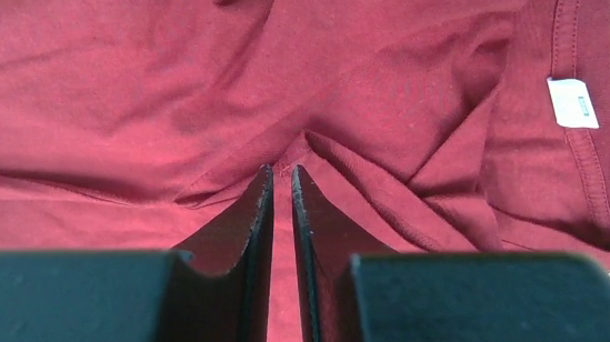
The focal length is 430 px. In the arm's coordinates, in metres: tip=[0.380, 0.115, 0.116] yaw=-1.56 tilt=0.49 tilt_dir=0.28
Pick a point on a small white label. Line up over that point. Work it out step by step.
Small white label: pixel (573, 108)
Spot straight below the gripper: (306, 97)
Gap right in the image ≈ 0.133 m
Gap up in the image ≈ -0.001 m
Image right, in the arm's axes = (cos(yaw), sin(yaw)) = (cos(-1.56), sin(-1.56)) = (0.011, -1.000)
Image up, in the arm's axes = (-sin(yaw), cos(yaw)) = (1.000, 0.011)
Move = gap right × image right + gap up × image up = 0.133 × (0.011, -1.000) + (-0.001) × (1.000, 0.011) = (0.000, -0.133) m
New position = tip + move = (0.380, 0.115) + (0.000, -0.133) = (0.380, -0.018) m
Distance to move = √(0.000² + (-0.133)²) = 0.133 m
Lined up before moving (within 0.02 m)? 0.133 ≥ 0.02, so no
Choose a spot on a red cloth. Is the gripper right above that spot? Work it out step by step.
Red cloth: pixel (378, 49)
Spot straight below the gripper: (306, 97)
Gap right in the image ≈ 0.034 m
Gap up in the image ≈ 0.026 m
Image right, in the arm's axes = (cos(yaw), sin(yaw)) = (cos(-1.56), sin(-1.56)) = (0.011, -1.000)
Image up, in the arm's axes = (-sin(yaw), cos(yaw)) = (1.000, 0.011)
Move = gap right × image right + gap up × image up = 0.034 × (0.011, -1.000) + 0.026 × (1.000, 0.011) = (0.026, -0.034) m
New position = tip + move = (0.380, 0.115) + (0.026, -0.034) = (0.406, 0.081) m
Distance to move = √(0.026² + (-0.034)²) = 0.043 m
Lined up (within 0.02 m)? 0.043 ≥ 0.02, so no
